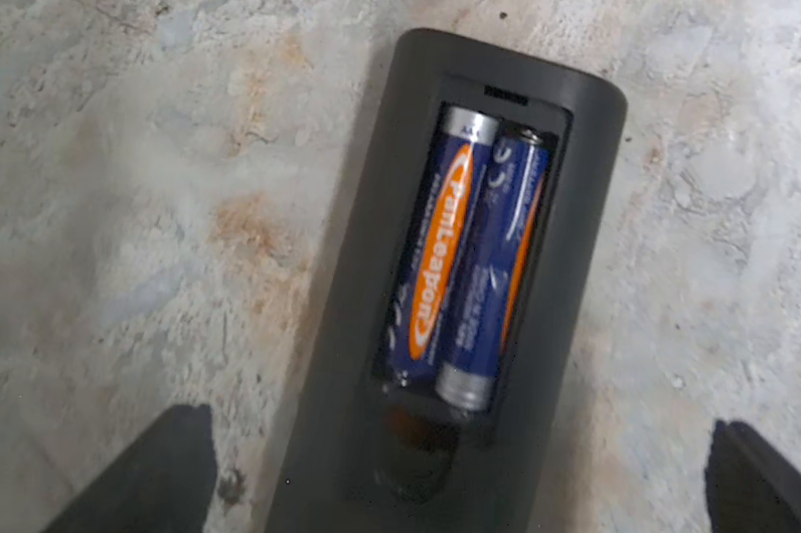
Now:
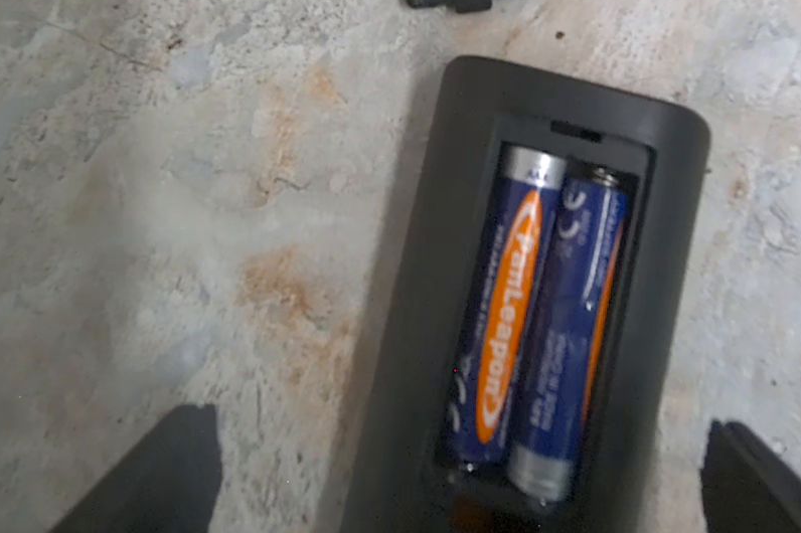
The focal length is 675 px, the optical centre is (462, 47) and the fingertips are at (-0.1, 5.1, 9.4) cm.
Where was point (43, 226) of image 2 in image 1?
[39, 167]
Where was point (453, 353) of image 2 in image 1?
[391, 282]
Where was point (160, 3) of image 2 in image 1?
out of view
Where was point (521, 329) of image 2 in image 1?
[451, 263]
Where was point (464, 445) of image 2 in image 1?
[398, 361]
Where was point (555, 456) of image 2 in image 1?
[476, 372]
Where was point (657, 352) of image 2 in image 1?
[570, 290]
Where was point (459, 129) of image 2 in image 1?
[406, 91]
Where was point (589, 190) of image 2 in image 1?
[515, 146]
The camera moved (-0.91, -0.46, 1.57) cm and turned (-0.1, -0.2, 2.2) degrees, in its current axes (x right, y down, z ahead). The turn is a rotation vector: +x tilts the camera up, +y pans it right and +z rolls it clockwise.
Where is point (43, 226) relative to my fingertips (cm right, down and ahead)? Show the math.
Same point in image 1: (39, 167)
Lens distortion: small
Corrected for the turn = (39, 167) rotated by (0.1, 0.2, -2.2) degrees = (47, 182)
Disparity in y = 182 - 226 = -44 px
Pixels from centre = 182 - 47 = 135 px
Depth = (focal length * move down - pixels from centre * move ahead) / disparity = (675 * (-0.46) - 135 * 1.57) / (-44) = (-310.5 - 211.95) / (-44) = -522.45 / (-44) = 11.9 cm
Right of the camera ~ -7.3 cm
Down from the camera ~ 2.9 cm
Offset = (right, down, depth) - fingertips = (-7.3, 2.9, 11.9) - (-0.1, 5.1, 9.4) = (-7.2, -2.2, 2.5) cm
Between the fingers? no
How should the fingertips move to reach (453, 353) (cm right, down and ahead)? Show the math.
Same point in image 1: (391, 282)
Lens distortion: small
Corrected for the turn = (391, 282) rotated by (0.1, 0.2, -2.2) degrees = (402, 283)
Disparity in y = 283 - 353 = -70 px
Pixels from centre = 283 - 47 = 236 px
Depth = (focal length * move down - pixels from centre * move ahead) / disparity = (675 * (-0.46) - 236 * 1.57) / (-70) = (-310.5 - 370.52) / (-70) = -681.02 / (-70) = 9.7 cm
Right of the camera ~ -0.1 cm
Down from the camera ~ 4.1 cm
Offset = (right, down, depth) - fingertips = (-0.1, 4.1, 9.7) - (-0.1, 5.1, 9.4) = (0.0, -1.0, 0.3) cm
Between the fingers? maybe
